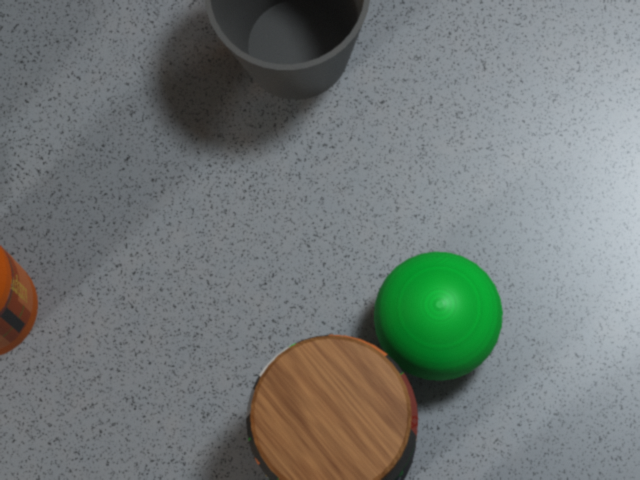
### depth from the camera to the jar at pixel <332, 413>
36.3 inches

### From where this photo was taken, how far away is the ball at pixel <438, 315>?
38.1 inches

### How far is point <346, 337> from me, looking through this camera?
36.7 inches

